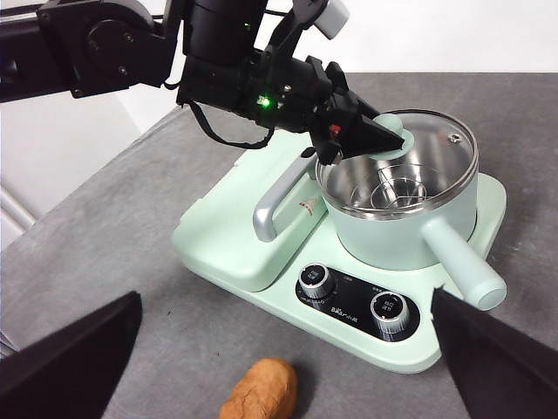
depth of the spot at (12, 391)
(Unit: metres) Just the number.

0.072

Check whether the spot at (91, 205) lies at a greater depth than the spot at (452, 345).

yes

Between the spot at (418, 233) and the spot at (260, 269), which is at greater depth?

spot at (260, 269)

Distance of the spot at (193, 17) from the lens in metres? Just the number.

0.285

What's the as-the-crow-flies distance from the spot at (124, 75) to the spot at (418, 233) in metres? Just the number.

0.277

Estimate depth: the spot at (124, 75). (Unit: metres) Just the number.

0.293

